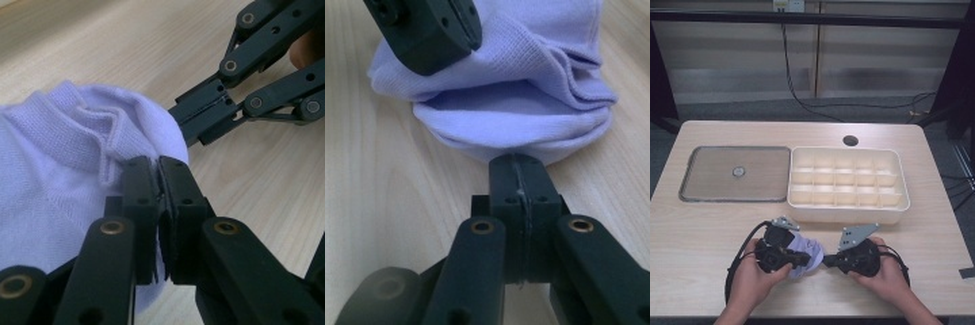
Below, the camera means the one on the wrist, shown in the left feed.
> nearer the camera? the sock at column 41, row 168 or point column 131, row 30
sock at column 41, row 168
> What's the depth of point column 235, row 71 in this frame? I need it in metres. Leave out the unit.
0.136
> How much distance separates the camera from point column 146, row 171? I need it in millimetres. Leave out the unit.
95
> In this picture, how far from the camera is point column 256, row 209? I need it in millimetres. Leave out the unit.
181
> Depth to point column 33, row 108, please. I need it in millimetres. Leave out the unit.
113
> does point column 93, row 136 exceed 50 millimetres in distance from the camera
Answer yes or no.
yes
